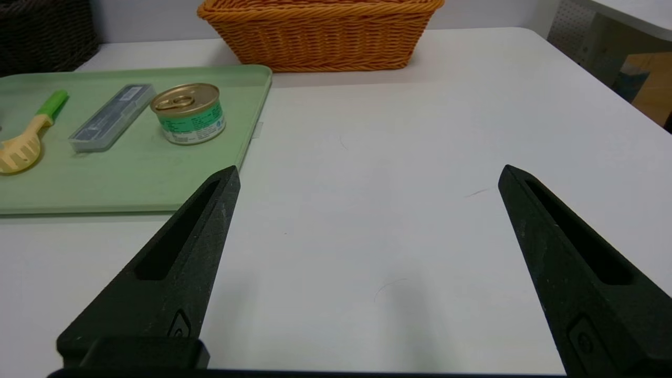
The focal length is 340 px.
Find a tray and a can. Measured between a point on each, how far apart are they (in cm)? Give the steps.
Tray: at (131, 178), depth: about 30.0 cm
Can: at (188, 113), depth: about 31.2 cm
Difference in the image plane: about 7.6 cm
Depth difference = 31.2 - 30.0 = 1.2 cm
Straight-line distance = sqrt(difference in the image plane^2 + depth difference^2) = sqrt(7.6^2 + 1.2^2) = 7.7 cm
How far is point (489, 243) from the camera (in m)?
0.231
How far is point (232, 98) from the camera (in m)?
0.406
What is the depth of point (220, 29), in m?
0.404
